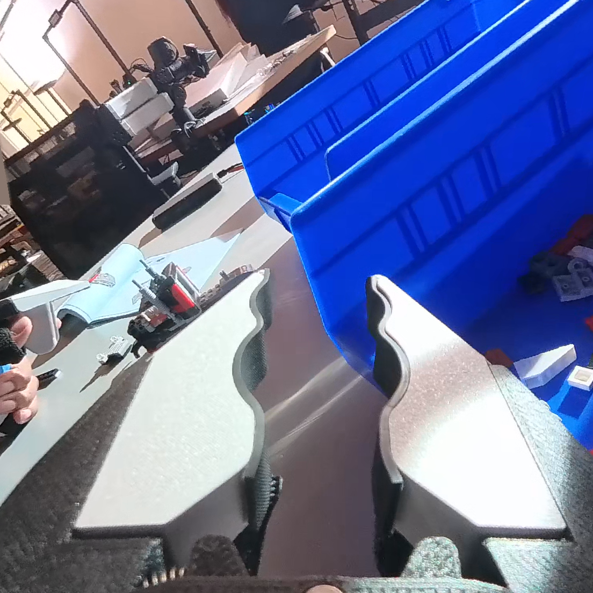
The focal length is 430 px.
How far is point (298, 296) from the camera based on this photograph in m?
0.34

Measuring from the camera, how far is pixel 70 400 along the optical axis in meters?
0.42

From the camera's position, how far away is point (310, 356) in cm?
27.6

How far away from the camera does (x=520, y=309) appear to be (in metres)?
0.21

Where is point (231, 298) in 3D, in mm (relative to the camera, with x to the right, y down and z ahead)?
(-17, 1, 117)

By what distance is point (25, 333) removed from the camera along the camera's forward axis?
0.41m

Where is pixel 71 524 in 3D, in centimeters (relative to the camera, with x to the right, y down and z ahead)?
(-3.2, 3.3, 6.4)

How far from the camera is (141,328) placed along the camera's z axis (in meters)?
0.38

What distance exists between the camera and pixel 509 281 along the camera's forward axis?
8.53 inches

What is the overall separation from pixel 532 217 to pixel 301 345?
157 millimetres

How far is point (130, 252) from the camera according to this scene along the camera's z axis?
0.62 metres

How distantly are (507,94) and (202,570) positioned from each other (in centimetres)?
21.1

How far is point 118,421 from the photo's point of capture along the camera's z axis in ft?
0.26

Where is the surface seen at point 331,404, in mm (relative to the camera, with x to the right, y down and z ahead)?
(20, 60, 233)
